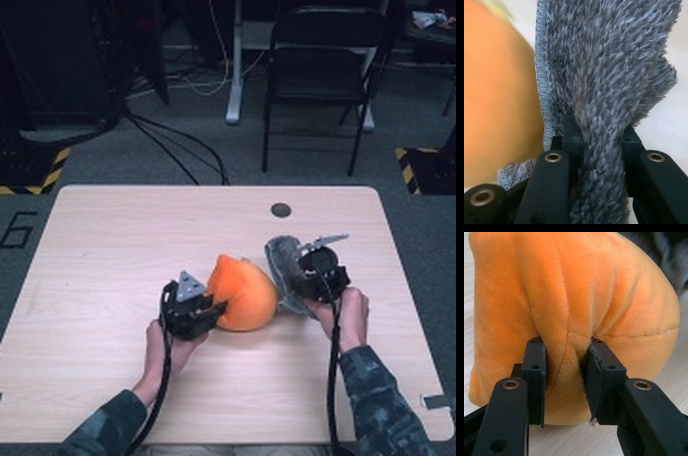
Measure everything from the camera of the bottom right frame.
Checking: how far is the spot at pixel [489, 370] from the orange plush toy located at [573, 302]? 5.6 cm
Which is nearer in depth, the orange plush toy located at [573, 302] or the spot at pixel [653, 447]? the spot at pixel [653, 447]
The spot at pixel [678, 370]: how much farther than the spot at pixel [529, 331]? 10.5 cm
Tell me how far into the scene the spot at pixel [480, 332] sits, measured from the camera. 9.8 cm
